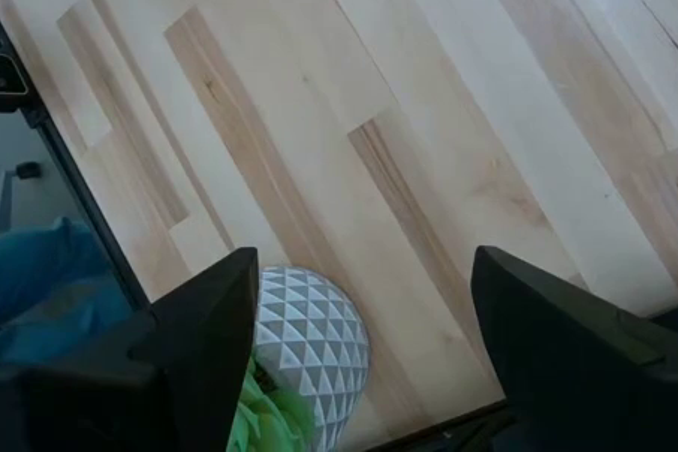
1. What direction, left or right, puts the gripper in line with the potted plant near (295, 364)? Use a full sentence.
To bring the tool in line with the potted plant near (295, 364), nudge it left.
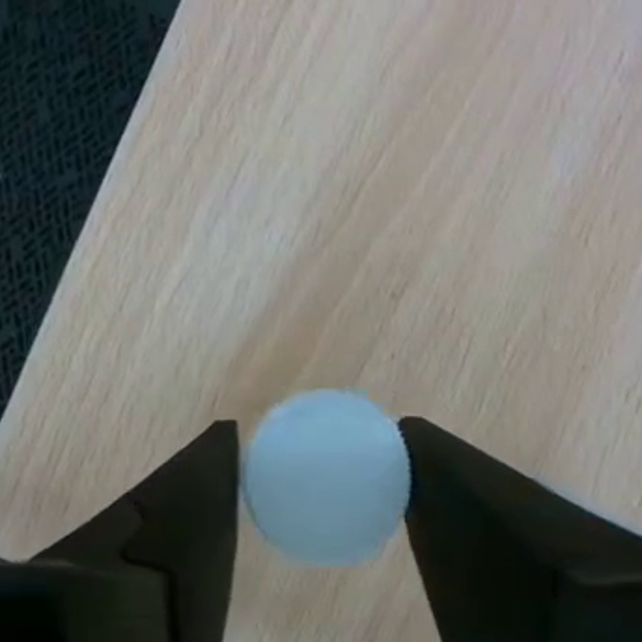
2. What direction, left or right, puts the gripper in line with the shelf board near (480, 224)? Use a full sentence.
To bring the tool in line with the shelf board near (480, 224), nudge it right.
